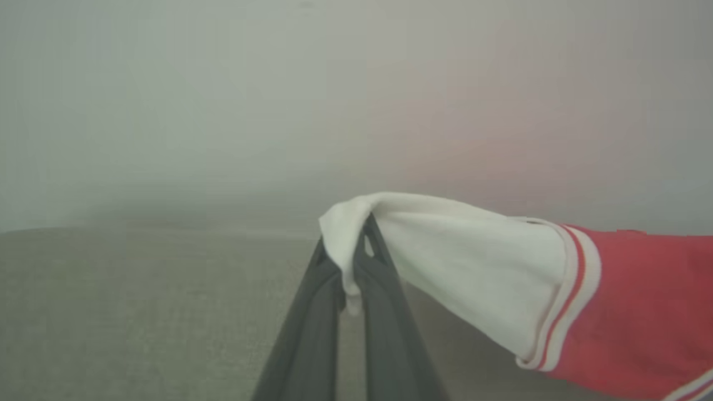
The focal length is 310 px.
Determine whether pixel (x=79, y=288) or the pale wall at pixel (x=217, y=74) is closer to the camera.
Pixel (x=79, y=288), I think.
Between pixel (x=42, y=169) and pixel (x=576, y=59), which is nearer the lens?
Pixel (x=576, y=59) is closer to the camera.
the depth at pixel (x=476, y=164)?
40.7 centimeters from the camera.
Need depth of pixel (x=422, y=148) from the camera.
It's 39.8 centimeters away.
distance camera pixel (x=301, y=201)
Pixel (x=301, y=201) sits about 46.6 centimeters away.
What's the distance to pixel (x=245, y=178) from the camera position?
Pixel (x=245, y=178) sits about 44.9 centimeters away.
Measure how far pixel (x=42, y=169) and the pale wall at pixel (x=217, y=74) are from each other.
Roughly 36.3 centimeters in a straight line.
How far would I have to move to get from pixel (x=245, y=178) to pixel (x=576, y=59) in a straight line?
My estimate is 44.1 centimeters.
